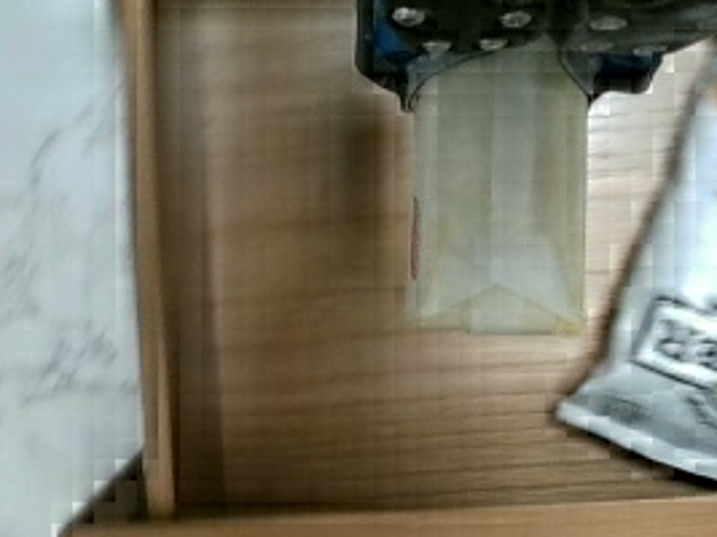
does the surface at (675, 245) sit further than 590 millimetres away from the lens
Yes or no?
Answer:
No.
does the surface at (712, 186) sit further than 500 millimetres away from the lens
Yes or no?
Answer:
No.
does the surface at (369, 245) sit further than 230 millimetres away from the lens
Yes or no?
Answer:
Yes.
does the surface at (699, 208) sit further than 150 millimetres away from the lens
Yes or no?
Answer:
Yes.
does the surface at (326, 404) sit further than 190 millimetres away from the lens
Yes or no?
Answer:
Yes.
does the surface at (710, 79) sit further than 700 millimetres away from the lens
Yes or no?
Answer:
No.
